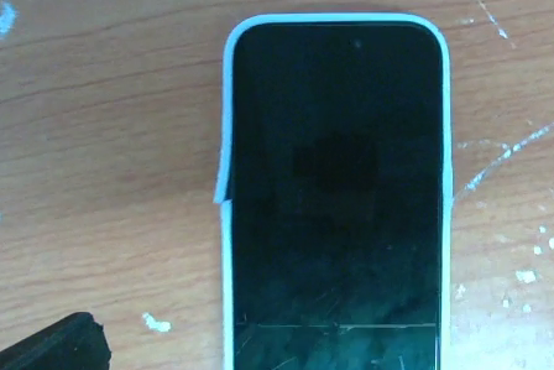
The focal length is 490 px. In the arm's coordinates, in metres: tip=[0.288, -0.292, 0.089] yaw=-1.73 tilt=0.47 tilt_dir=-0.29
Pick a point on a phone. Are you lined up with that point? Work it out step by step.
Phone: pixel (335, 185)
Spot straight below the gripper: (321, 273)
Error right in the picture ≈ 0.005 m
Error up in the picture ≈ 0.030 m
Picture right, in the arm's axes = (cos(yaw), sin(yaw)) = (cos(-1.73), sin(-1.73)) = (-0.159, -0.987)
Picture up, in the arm's axes = (-sin(yaw), cos(yaw)) = (0.987, -0.159)
Move = error right × picture right + error up × picture up = 0.005 × (-0.159, -0.987) + 0.030 × (0.987, -0.159) = (0.029, -0.010) m
Target = tip + move = (0.288, -0.292) + (0.029, -0.010) = (0.317, -0.302) m
Distance to move = √(0.029² + (-0.010)²) = 0.031 m
Lined up (within 0.02 m)? 0.031 ≥ 0.02, so no
